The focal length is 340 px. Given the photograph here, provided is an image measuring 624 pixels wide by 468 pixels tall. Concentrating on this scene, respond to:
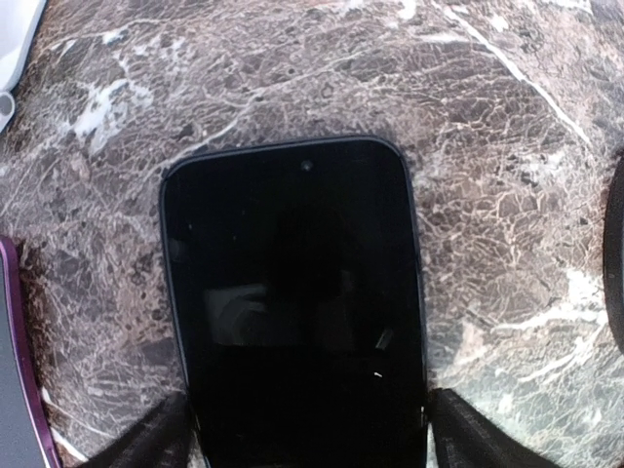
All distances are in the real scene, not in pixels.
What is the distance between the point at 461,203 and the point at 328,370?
0.217 feet

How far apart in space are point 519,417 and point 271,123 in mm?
138

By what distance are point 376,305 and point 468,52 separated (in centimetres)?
9.7

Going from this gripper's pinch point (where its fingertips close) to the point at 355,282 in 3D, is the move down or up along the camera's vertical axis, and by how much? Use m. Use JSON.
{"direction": "up", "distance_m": 0.041}

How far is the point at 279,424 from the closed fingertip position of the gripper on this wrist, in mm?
11

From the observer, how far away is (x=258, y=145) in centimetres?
9.8

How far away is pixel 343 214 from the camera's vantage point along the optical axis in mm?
94

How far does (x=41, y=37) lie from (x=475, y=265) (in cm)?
20.2

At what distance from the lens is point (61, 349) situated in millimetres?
96

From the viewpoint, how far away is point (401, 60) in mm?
100

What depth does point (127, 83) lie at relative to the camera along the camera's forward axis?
10.0 cm

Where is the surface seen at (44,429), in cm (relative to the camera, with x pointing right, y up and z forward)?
(-10.4, -7.8, 9.0)

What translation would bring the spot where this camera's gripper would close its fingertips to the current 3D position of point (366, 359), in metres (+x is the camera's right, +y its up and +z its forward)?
(0.016, 0.018, 0.001)

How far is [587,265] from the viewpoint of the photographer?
9.8 centimetres

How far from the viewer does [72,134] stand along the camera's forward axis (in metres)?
0.10

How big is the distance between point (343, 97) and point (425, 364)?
88mm

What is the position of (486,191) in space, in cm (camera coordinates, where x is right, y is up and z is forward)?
(6.0, 1.4, 9.9)

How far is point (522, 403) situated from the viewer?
3.76 inches

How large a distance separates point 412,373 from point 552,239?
7.0 centimetres

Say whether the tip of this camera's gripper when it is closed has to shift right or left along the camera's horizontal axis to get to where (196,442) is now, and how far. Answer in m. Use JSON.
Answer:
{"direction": "left", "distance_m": 0.039}

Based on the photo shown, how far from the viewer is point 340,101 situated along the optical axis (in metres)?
0.10

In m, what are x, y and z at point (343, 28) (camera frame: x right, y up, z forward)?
(0.014, 0.072, 0.101)
